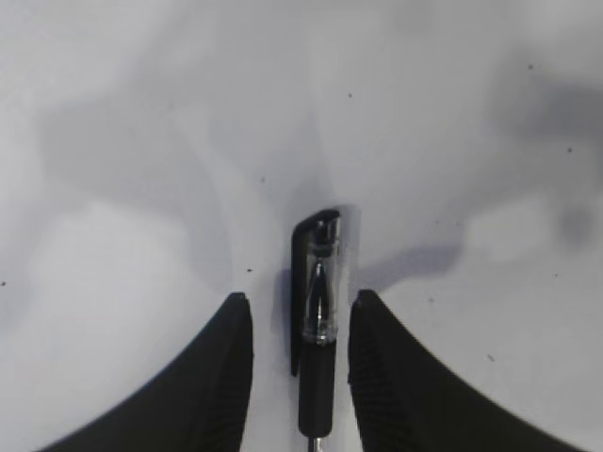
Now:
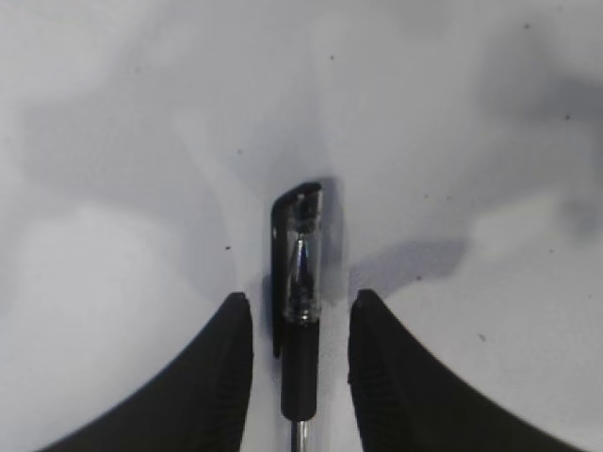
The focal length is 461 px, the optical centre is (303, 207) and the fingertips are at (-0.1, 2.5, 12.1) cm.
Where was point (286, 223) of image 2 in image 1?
[306, 247]
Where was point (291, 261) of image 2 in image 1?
[310, 283]
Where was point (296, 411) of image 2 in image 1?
[312, 428]
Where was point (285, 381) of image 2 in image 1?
[301, 399]
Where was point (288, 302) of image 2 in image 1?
[306, 322]
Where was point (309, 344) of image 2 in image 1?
[325, 363]
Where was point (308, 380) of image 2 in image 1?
[324, 398]
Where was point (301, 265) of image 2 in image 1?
[318, 284]
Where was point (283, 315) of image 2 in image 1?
[301, 335]
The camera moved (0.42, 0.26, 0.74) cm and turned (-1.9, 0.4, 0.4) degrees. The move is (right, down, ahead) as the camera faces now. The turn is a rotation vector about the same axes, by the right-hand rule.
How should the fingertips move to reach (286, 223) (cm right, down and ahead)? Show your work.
In image 1: (306, 247)
Lens distortion: small
Corrected for the turn = (306, 247) rotated by (1.9, -0.4, -0.4) degrees = (303, 232)
Shift in x = 303 - 286 = 17 px
Pixels from centre = 303 - 303 = 0 px
Depth = (focal length · move right - pixels from centre · move ahead) / shift = (461 · 0.42 - 0 · 0.74) / 17 = (193.62 - 0) / 17 = 193.62 / 17 = 11.4 cm
Right of the camera = (x - centre x) · depth / focal length = (286 - 303) · 11.4 / 461 = -0.4 cm
Down from the camera = (y - centre y) · depth / focal length = (223 - 207) · 11.4 / 461 = 0.4 cm
Offset = (right, down, depth) - fingertips = (-0.4, 0.4, 11.4) - (-0.1, 2.5, 12.1) = (-0.3, -2.1, -0.7) cm
Between the fingers? no
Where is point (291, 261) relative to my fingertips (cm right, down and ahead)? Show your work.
In image 1: (310, 283)
Lens distortion: small
Corrected for the turn = (310, 283) rotated by (1.9, -0.4, -0.4) degrees = (307, 267)
Shift in x = 307 - 291 = 16 px
Pixels from centre = 307 - 303 = 4 px
Depth = (focal length · move right - pixels from centre · move ahead) / shift = (461 · 0.42 - 4 · 0.74) / 16 = (193.62 - 2.96) / 16 = 190.66 / 16 = 11.9 cm
Right of the camera = (x - centre x) · depth / focal length = (291 - 303) · 11.9 / 461 = -0.3 cm
Down from the camera = (y - centre y) · depth / focal length = (261 - 207) · 11.9 / 461 = 1.4 cm
Offset = (right, down, depth) - fingertips = (-0.3, 1.4, 11.9) - (-0.1, 2.5, 12.1) = (-0.2, -1.1, -0.2) cm
Between the fingers? maybe
